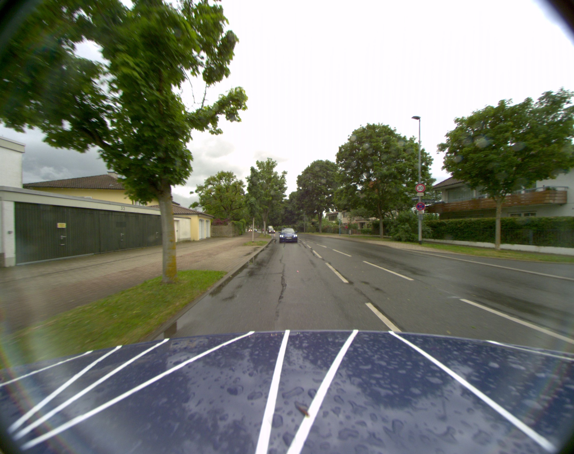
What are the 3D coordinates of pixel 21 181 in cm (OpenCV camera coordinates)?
(-1588, -284, 1200)

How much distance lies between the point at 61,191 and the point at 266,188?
24.1 m

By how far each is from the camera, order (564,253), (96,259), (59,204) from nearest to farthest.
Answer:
(59,204) → (96,259) → (564,253)

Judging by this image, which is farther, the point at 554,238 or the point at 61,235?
the point at 554,238

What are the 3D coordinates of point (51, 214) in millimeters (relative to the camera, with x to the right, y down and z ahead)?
(-9839, -606, 8390)

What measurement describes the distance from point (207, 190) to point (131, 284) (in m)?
26.0

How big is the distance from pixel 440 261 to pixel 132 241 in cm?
1688

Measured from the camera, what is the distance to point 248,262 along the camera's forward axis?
9.56m

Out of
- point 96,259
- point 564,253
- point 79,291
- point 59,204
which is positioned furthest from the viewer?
point 564,253

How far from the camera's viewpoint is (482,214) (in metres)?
19.4

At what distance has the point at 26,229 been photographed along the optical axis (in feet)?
24.9

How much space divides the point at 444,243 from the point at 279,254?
625 inches

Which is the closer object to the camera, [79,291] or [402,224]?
[79,291]

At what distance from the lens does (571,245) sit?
36.1 feet

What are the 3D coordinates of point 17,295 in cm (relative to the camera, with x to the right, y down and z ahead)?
(-637, 155, 474)

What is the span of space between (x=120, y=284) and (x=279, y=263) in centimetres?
557

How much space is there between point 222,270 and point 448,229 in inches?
778

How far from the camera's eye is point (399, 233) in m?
17.3

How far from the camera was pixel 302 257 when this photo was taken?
433 inches

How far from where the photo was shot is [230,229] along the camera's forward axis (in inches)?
1084

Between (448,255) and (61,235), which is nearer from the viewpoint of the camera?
(61,235)

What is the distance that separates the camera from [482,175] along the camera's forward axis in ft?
34.2

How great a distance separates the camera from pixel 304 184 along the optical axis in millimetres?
37662
